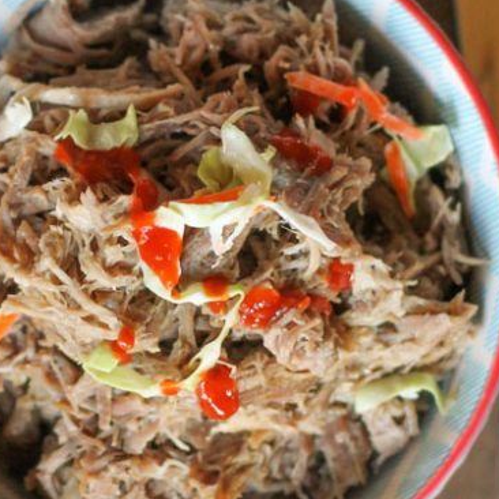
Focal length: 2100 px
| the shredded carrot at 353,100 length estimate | 3.0 centimetres |
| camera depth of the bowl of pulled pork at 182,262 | 42.4 centimetres |
